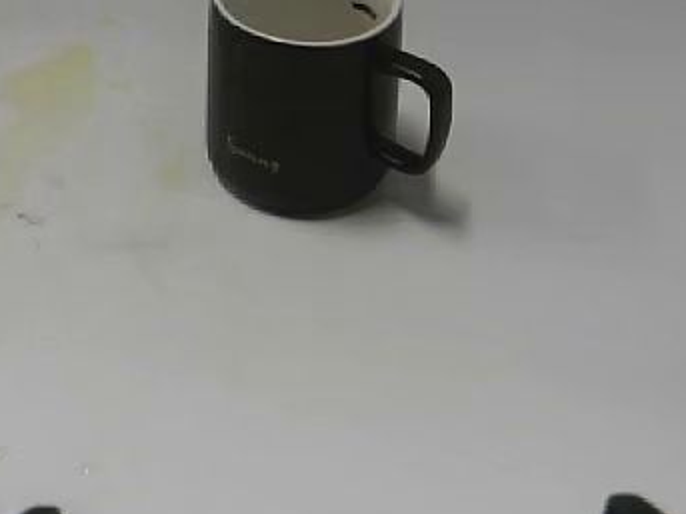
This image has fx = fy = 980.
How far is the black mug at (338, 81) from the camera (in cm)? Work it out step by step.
True size ≈ 10.2 cm
Opposite edges: (209, 81), (449, 81)
Apparent size = 449 - 209 = 240 px
Distance = focal length * true size / apparent size = 980 * 10.2 / 240 = 41.6 cm
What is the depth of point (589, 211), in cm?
46.8
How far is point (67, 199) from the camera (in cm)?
44.8
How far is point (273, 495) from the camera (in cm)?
36.1
